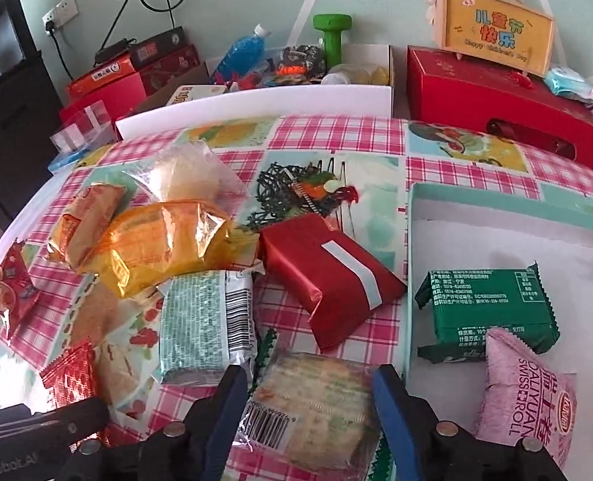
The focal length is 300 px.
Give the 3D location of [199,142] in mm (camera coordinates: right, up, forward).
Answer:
(-80, 84, 235)

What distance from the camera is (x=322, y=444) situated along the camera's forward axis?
0.324 feet

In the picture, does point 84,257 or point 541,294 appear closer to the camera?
point 541,294

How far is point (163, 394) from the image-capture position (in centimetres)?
13.9

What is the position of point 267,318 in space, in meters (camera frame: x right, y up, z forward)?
(-0.017, -0.043, 0.166)

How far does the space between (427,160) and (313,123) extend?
12.0 centimetres

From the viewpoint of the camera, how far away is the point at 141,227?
0.16 metres

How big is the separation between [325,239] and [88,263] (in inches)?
5.83

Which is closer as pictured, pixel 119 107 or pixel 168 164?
pixel 168 164

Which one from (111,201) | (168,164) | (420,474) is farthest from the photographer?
(111,201)

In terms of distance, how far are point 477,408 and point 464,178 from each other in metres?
0.18

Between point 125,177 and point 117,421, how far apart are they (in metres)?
0.26

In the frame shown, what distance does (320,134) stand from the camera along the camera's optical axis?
0.27 meters

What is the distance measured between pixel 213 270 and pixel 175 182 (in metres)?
0.08

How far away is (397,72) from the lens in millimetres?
504

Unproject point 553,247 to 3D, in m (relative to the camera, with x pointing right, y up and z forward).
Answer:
(0.187, 0.005, 0.164)

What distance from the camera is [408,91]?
0.46 m

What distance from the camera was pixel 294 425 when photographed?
0.11m

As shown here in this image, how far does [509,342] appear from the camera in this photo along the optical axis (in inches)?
3.89

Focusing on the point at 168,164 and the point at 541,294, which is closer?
the point at 541,294

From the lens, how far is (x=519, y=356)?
9.3 cm

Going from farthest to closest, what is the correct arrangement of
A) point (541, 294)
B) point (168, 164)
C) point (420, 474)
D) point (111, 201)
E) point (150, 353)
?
1. point (111, 201)
2. point (168, 164)
3. point (150, 353)
4. point (541, 294)
5. point (420, 474)

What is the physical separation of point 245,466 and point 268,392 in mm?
41
